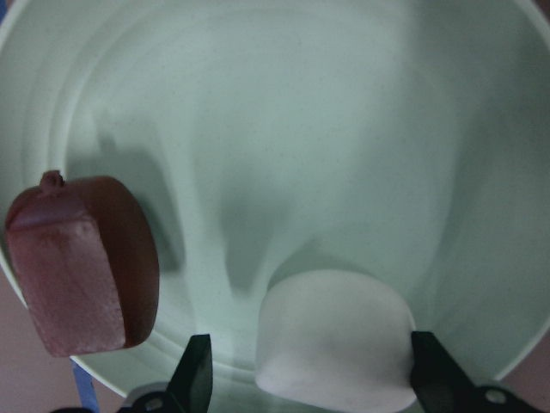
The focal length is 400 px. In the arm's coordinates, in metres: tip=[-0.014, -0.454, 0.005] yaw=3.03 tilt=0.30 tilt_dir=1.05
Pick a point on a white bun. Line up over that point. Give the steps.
White bun: at (331, 339)
Going straight down, the gripper lands at: (308, 351)
Gap right in the picture: about 0.009 m
Gap up in the picture: about 0.021 m
Picture right, in the arm's axes = (cos(yaw), sin(yaw)) = (cos(3.03), sin(3.03)) = (-0.994, 0.111)
Picture up, in the arm's axes = (-sin(yaw), cos(yaw)) = (-0.111, -0.994)
Move = gap right * picture right + gap up * picture up = 0.009 * (-0.994, 0.111) + 0.021 * (-0.111, -0.994) = (-0.011, -0.020) m
New position = tip + move = (-0.014, -0.454) + (-0.011, -0.020) = (-0.025, -0.474) m
Distance to move = sqrt((-0.011)^2 + (-0.020)^2) = 0.023 m
Already lined up (within 0.02 m)? 0.023 >= 0.02, so no
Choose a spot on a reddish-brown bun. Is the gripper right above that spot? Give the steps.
Reddish-brown bun: at (82, 262)
Going straight down, the gripper lands at: (308, 351)
Gap right in the picture: about -0.068 m
Gap up in the picture: about 0.054 m
Picture right, in the arm's axes = (cos(yaw), sin(yaw)) = (cos(3.03), sin(3.03)) = (-0.994, 0.111)
Picture up, in the arm's axes = (-sin(yaw), cos(yaw)) = (-0.111, -0.994)
Move = gap right * picture right + gap up * picture up = -0.068 * (-0.994, 0.111) + 0.054 * (-0.111, -0.994) = (0.062, -0.061) m
New position = tip + move = (-0.014, -0.454) + (0.062, -0.061) = (0.048, -0.515) m
Distance to move = sqrt(0.062^2 + (-0.061)^2) = 0.087 m
Lined up (within 0.02 m)? 0.087 >= 0.02, so no
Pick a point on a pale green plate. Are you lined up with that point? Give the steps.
Pale green plate: at (301, 129)
Going straight down, the gripper lands at: (308, 351)
Gap right in the picture: about -0.004 m
Gap up in the picture: about 0.087 m
Picture right, in the arm's axes = (cos(yaw), sin(yaw)) = (cos(3.03), sin(3.03)) = (-0.994, 0.111)
Picture up, in the arm's axes = (-sin(yaw), cos(yaw)) = (-0.111, -0.994)
Move = gap right * picture right + gap up * picture up = -0.004 * (-0.994, 0.111) + 0.087 * (-0.111, -0.994) = (-0.006, -0.087) m
New position = tip + move = (-0.014, -0.454) + (-0.006, -0.087) = (-0.020, -0.541) m
Distance to move = sqrt((-0.006)^2 + (-0.087)^2) = 0.087 m
Lined up (within 0.02 m)? 0.087 >= 0.02, so no
